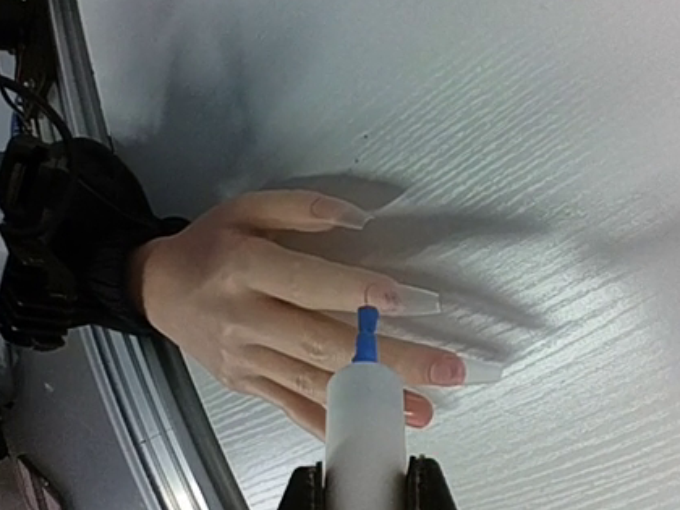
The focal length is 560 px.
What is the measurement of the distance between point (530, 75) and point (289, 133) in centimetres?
11.9

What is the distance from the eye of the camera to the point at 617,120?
0.161 meters

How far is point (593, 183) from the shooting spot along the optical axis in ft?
0.556

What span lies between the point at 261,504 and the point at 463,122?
24.6 cm

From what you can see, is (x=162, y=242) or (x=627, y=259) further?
(x=162, y=242)

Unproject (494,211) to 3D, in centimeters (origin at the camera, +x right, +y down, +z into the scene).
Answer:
(5.5, -1.5, 19.4)

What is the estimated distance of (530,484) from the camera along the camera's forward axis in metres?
0.196

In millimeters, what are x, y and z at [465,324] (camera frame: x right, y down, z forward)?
(47, 27, 207)

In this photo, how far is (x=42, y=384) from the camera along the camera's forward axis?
50.5 centimetres

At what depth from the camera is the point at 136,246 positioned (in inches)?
11.05

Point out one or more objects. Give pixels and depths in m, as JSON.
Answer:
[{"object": "white polish cap", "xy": [363, 455], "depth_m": 0.095}, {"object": "blue brush", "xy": [366, 332], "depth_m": 0.143}]

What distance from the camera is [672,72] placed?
0.480 ft

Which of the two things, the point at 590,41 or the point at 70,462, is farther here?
the point at 70,462

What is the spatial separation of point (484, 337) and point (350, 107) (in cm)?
11.0

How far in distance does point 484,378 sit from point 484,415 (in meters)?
0.016

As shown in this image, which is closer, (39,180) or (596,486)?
(596,486)

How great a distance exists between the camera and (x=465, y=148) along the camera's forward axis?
0.199 metres

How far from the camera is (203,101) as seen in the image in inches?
11.69
